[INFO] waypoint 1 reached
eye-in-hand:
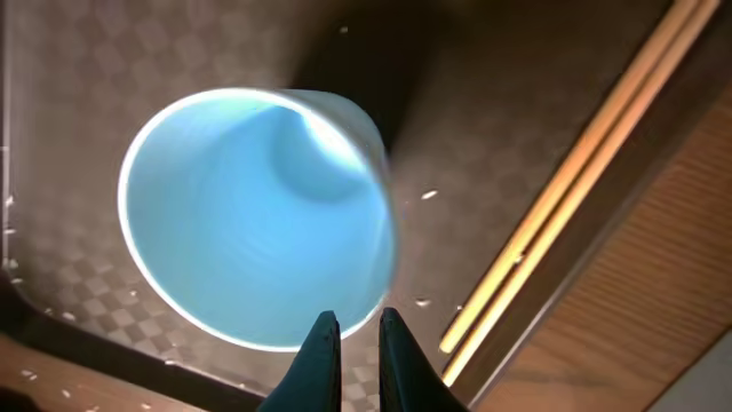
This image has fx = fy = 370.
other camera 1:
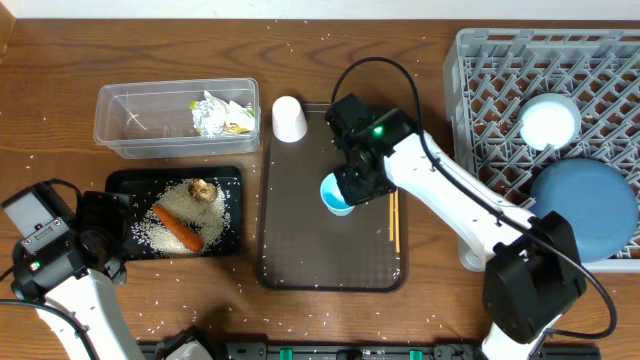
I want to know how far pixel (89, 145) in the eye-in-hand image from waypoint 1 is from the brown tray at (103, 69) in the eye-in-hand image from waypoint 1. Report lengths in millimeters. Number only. 40
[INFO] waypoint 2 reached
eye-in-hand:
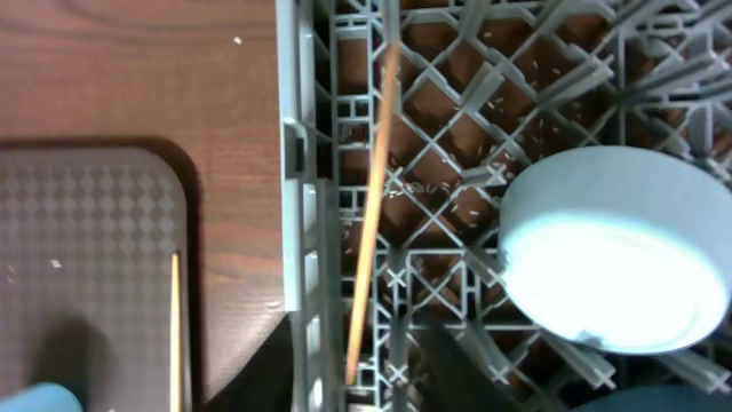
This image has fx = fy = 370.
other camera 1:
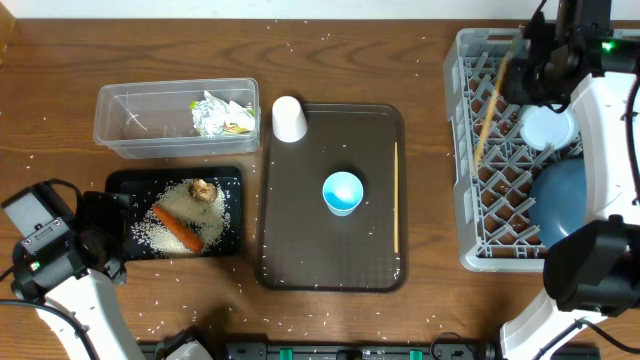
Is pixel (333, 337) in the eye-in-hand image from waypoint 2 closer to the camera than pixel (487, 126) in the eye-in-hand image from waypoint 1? no
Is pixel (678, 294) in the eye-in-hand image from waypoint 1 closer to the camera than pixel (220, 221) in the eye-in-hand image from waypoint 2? yes
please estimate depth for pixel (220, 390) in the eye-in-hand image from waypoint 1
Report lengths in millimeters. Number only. 240
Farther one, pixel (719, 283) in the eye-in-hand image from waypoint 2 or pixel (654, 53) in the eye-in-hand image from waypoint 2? pixel (654, 53) in the eye-in-hand image from waypoint 2
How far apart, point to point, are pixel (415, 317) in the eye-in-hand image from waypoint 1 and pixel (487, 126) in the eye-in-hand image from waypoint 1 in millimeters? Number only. 110
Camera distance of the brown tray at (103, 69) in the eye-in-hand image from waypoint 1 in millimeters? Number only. 170
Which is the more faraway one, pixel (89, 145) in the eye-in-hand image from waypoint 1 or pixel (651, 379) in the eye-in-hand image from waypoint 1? pixel (651, 379) in the eye-in-hand image from waypoint 1
